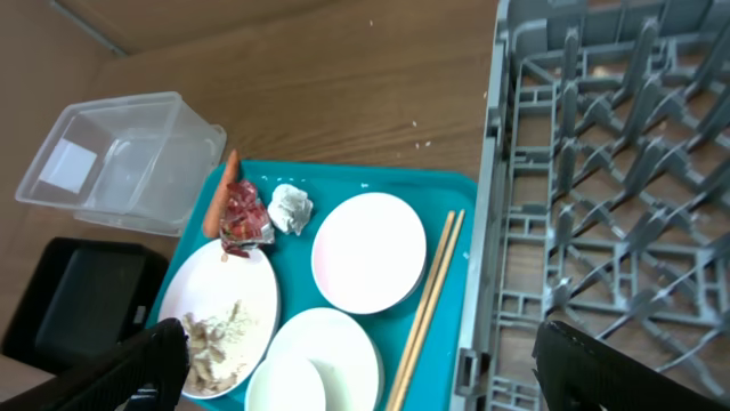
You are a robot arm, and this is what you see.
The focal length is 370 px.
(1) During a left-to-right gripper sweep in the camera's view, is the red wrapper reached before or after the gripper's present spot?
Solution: Before
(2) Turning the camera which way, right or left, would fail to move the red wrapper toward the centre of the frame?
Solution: Right
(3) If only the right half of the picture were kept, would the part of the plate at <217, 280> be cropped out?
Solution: Yes
